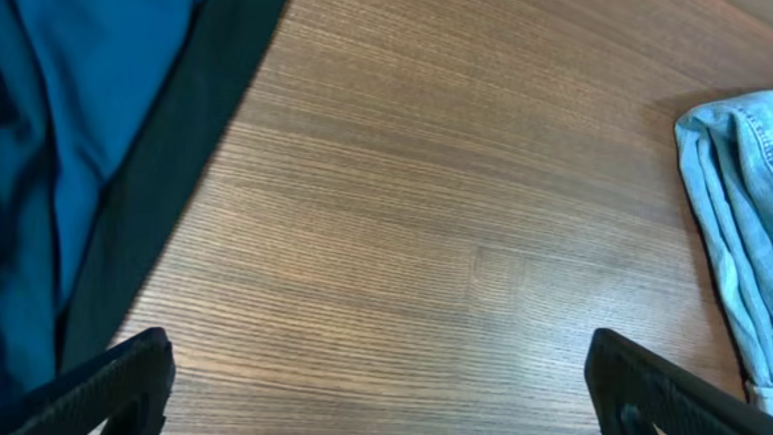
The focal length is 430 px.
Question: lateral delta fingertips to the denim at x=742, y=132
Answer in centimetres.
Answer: 26.2 centimetres to the right

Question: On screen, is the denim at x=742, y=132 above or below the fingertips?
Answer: above

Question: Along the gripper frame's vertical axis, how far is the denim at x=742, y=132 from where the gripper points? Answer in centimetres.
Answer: 2.0 centimetres down

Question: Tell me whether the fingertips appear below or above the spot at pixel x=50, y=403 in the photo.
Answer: above

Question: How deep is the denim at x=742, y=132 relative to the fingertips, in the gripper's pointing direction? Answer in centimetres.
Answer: 22.9 centimetres

